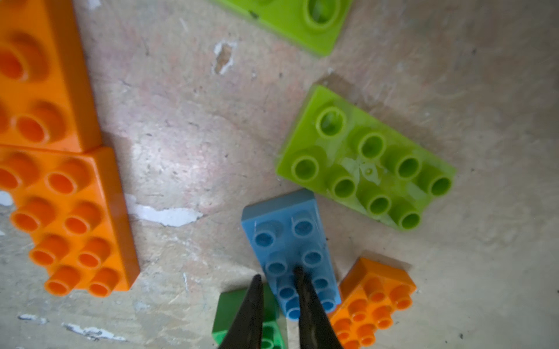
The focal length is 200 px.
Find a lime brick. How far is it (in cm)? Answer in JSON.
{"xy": [344, 155], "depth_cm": 7.0}
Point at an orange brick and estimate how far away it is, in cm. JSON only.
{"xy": [377, 287], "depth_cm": 9.7}
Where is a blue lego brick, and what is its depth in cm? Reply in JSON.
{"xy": [280, 222], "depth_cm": 8.1}
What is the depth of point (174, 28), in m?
0.06
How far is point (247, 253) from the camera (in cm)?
9.9
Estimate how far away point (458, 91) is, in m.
0.07
